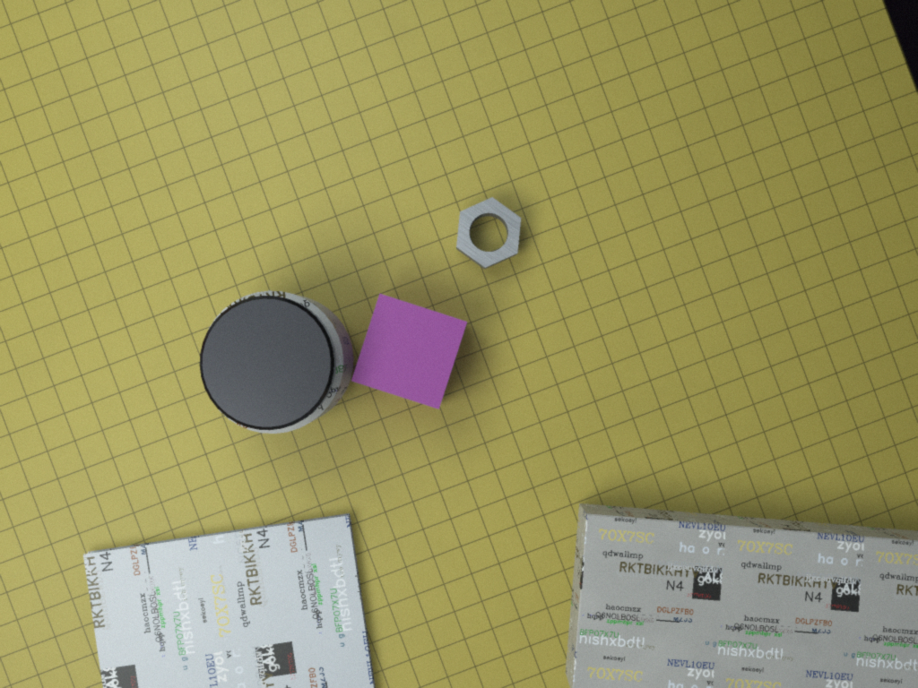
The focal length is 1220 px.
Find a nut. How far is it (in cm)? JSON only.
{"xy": [501, 215], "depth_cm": 76.2}
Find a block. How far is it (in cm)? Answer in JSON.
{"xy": [409, 351], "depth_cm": 72.8}
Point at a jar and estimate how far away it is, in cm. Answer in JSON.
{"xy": [275, 361], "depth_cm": 68.8}
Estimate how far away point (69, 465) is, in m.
0.783
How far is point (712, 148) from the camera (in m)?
0.782
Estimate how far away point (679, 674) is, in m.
0.736
